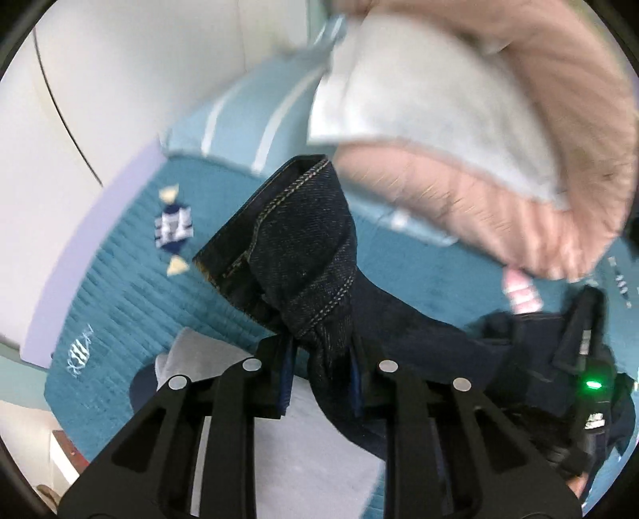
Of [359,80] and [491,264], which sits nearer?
[359,80]

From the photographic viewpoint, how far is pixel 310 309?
93 millimetres

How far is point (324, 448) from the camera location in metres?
0.155

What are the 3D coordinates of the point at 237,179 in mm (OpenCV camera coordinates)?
(-127, -121, 355)

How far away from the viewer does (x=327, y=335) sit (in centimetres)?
9.5

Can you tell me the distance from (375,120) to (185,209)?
0.287 meters

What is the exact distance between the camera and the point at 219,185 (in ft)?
1.143

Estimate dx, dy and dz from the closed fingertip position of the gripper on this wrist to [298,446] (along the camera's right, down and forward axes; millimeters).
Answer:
(-17, 118, 24)

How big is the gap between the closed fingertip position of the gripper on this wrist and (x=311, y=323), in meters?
0.038

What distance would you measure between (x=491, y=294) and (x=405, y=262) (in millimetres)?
131

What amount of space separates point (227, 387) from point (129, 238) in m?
0.358

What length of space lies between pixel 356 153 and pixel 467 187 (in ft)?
0.458

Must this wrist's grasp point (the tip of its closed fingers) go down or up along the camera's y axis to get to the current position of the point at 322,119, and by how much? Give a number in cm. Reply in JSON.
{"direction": "up", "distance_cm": 18.0}

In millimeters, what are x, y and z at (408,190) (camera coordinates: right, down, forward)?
(111, -83, 284)

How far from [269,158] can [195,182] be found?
0.420 ft

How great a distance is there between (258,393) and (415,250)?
0.277m

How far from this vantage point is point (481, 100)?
18.9 centimetres

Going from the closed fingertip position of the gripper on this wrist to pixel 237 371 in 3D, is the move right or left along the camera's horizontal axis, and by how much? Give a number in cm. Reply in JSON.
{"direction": "left", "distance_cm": 2.8}

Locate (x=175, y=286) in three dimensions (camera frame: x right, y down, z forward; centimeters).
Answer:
(-18.1, 3.7, 27.1)

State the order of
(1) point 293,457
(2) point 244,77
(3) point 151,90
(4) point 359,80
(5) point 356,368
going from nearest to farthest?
(5) point 356,368, (1) point 293,457, (4) point 359,80, (3) point 151,90, (2) point 244,77

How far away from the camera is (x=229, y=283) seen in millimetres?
99

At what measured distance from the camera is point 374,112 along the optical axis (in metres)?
0.222

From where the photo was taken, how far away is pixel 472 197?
9.84 inches

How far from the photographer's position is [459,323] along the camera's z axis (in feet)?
0.832

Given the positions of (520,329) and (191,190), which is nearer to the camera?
(520,329)

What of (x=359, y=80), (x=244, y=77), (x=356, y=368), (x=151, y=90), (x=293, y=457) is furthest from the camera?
(x=244, y=77)

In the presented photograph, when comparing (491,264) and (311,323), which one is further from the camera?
(491,264)
